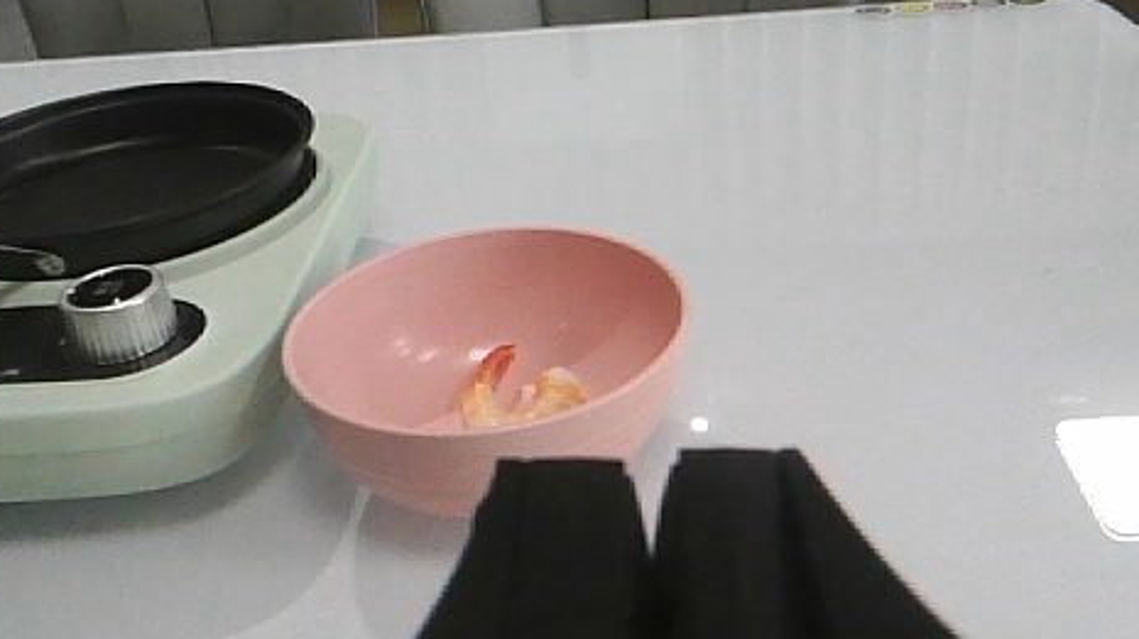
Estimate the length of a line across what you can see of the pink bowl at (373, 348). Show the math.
Physical span ~ 12.5 cm
Opposite edges: (318, 422), (683, 293)
Span in pixels = sqrt((683 - 318)**2 + (422 - 293)**2) = 387 px
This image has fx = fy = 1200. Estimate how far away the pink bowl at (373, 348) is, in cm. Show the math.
Distance from the camera = focal length * physical span / span in pixels = 1200 * 12.5 / 387 = 38.8 cm
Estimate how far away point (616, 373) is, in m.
0.43
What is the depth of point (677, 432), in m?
0.43
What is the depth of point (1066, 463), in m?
0.40
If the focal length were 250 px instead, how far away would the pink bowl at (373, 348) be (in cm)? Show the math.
Distance from the camera = focal length * physical span / span in pixels = 250 * 12.5 / 387 = 8.1 cm
